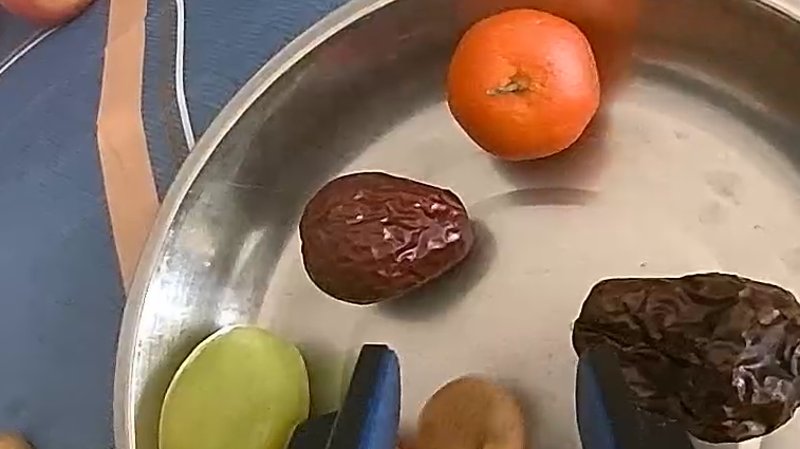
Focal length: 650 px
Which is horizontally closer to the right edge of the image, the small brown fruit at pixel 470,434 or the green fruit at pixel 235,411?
The small brown fruit
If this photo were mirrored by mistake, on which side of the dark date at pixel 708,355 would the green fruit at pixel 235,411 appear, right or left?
Right
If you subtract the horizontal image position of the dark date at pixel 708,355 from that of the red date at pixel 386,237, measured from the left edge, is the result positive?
No
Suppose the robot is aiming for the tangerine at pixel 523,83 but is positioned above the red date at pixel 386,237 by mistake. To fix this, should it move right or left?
Right
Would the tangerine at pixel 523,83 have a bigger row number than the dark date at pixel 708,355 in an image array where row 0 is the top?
No
